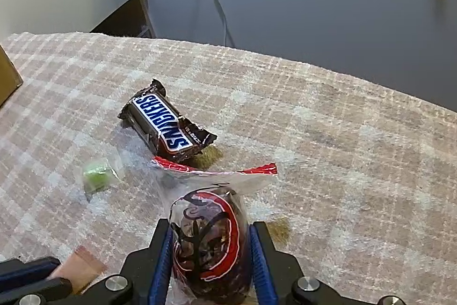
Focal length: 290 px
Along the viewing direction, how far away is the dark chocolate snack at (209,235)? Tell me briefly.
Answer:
Estimated at 9.3 centimeters.
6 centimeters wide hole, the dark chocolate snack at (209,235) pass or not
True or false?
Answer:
true
